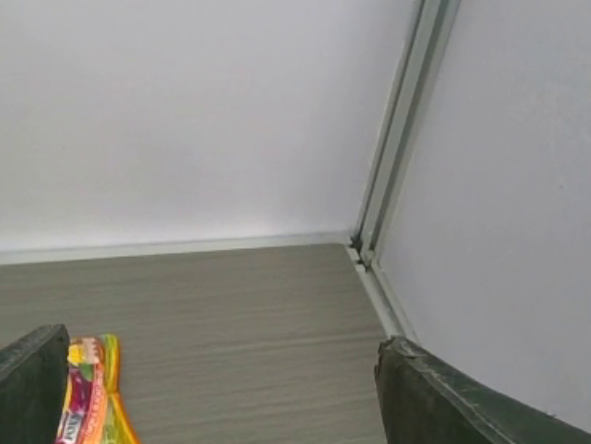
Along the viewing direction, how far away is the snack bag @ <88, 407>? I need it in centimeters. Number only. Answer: 50.1
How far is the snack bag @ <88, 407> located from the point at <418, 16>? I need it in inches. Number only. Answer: 18.7
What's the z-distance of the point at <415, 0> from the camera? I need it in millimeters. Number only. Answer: 637
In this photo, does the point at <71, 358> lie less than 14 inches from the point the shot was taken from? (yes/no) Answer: no
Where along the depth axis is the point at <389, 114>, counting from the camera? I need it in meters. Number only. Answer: 0.702
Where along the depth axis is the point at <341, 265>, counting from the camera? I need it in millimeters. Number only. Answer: 736
